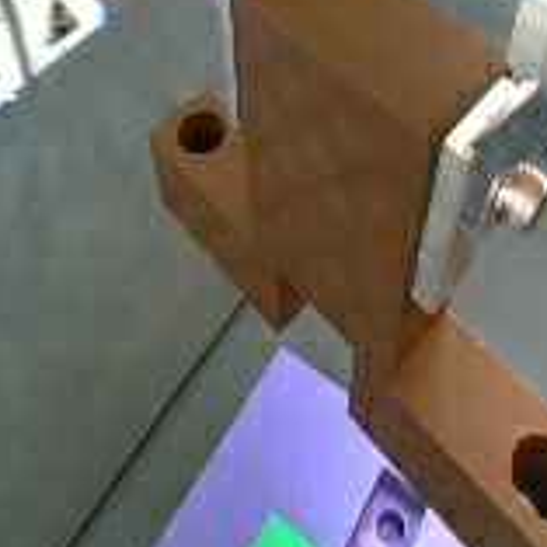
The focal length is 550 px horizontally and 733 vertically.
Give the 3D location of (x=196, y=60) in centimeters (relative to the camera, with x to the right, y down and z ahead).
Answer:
(-6.7, -14.0, 48.8)

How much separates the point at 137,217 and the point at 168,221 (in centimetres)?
2.7

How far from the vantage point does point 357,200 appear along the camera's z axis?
141 mm

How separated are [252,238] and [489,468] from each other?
98 millimetres

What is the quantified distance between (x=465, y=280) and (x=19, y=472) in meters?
0.385

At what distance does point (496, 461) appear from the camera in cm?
15.8

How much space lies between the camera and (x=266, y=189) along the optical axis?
175 mm

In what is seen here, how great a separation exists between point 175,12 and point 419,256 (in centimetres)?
39.9

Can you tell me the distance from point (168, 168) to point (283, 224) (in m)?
0.073

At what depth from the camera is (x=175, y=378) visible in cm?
44.9

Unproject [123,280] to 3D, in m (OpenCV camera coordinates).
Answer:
(-0.116, 0.004, 0.432)

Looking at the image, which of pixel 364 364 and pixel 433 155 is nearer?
pixel 433 155

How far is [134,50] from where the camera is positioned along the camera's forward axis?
0.451m

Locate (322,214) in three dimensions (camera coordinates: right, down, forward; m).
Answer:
(0.014, -0.013, 0.156)

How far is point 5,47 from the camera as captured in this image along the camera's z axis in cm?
52.2

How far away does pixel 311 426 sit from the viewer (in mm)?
371

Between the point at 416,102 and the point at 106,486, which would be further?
the point at 106,486

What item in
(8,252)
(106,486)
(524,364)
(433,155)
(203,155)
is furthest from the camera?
(524,364)

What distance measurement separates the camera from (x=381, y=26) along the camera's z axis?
13.4 cm

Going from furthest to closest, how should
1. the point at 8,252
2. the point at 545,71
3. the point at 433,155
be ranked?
the point at 8,252
the point at 433,155
the point at 545,71

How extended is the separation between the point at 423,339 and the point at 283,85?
3.12 inches

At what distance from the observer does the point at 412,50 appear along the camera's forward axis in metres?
0.129

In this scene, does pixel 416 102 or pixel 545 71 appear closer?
pixel 545 71
